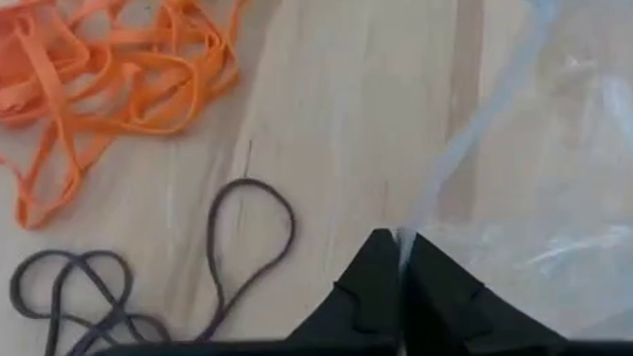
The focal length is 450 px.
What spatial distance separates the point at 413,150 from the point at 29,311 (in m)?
0.167

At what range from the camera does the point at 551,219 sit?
0.639ft

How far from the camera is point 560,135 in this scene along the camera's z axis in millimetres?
206

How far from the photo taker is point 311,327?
0.205 ft

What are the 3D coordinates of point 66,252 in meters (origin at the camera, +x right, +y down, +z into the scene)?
(-0.098, 0.029, 0.186)

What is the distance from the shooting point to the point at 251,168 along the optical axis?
0.652 feet

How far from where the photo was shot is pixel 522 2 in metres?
0.228

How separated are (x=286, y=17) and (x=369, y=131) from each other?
0.070m

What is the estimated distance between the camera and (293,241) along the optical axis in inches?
7.50

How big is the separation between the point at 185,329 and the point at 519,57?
19.9cm

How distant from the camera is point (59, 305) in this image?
181mm

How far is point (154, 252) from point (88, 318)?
0.110 ft

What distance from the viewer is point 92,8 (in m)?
0.210

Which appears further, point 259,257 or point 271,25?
point 271,25

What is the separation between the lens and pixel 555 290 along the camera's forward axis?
0.188 m

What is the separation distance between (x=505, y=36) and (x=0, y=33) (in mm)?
232

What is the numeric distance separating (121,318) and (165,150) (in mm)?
70

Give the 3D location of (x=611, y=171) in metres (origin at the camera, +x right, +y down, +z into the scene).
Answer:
(0.141, -0.003, 0.201)

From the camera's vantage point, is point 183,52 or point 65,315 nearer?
point 65,315

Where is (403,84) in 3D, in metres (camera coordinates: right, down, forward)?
(0.042, -0.045, 0.212)
